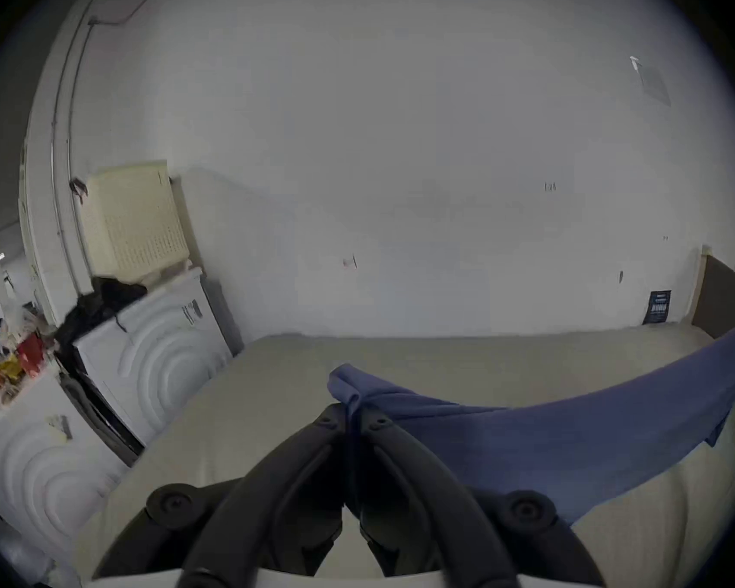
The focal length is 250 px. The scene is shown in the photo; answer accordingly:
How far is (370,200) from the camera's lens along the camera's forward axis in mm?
688

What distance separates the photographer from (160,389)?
1.885 feet

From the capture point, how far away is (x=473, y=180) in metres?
0.597

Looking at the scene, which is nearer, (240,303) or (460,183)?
(460,183)

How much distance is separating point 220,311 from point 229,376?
0.460m

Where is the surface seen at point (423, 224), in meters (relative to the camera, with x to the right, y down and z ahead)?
(0.164, -0.200, 0.682)

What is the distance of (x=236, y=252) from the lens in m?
0.872

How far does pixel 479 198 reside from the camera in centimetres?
61.3

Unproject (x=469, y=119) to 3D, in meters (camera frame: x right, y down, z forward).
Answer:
(0.285, -0.480, 0.528)

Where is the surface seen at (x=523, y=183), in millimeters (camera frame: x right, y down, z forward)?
(440, -314, 560)

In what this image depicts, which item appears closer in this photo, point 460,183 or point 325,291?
point 460,183

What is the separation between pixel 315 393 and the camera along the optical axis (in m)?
0.600

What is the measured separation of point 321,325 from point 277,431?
47.2 cm

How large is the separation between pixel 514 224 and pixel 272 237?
2.573ft

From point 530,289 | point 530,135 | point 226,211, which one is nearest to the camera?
point 530,135

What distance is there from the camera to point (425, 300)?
772 mm

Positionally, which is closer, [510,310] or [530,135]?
[530,135]

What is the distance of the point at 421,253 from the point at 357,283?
9.07 inches

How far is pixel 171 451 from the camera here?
1.310ft

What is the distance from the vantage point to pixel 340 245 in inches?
30.19

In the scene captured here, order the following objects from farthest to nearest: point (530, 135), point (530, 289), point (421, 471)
point (530, 289), point (530, 135), point (421, 471)

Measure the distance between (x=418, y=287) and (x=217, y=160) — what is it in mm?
872

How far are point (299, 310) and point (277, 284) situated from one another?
131 mm
